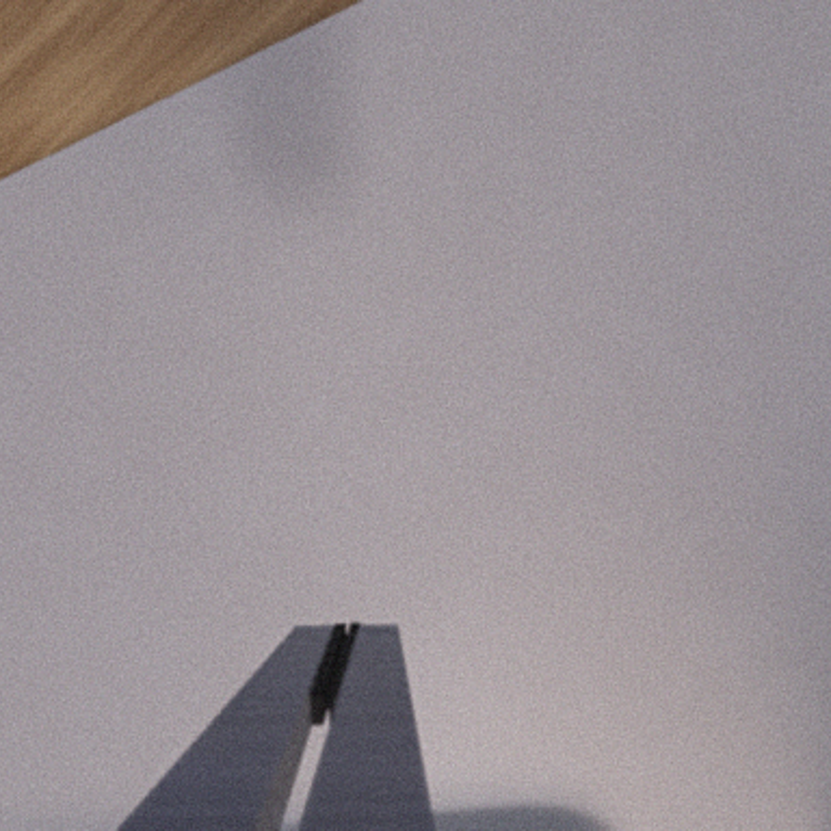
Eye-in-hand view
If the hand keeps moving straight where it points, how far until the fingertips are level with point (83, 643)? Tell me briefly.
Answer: Roughly 6.0 cm ahead of the tips.
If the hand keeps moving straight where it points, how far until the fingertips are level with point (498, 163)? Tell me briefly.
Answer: Roughly 3.6 cm ahead of the tips.
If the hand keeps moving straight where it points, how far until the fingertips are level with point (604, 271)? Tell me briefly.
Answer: Roughly 4.4 cm ahead of the tips.
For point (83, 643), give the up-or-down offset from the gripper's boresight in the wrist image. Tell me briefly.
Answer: Should be 2.5 cm down.
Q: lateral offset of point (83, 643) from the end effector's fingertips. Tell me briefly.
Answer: Maybe 7.2 cm left.
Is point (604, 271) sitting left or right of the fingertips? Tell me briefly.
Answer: Should be right.
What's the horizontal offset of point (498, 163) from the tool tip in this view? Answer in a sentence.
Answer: That's 2.8 cm right.
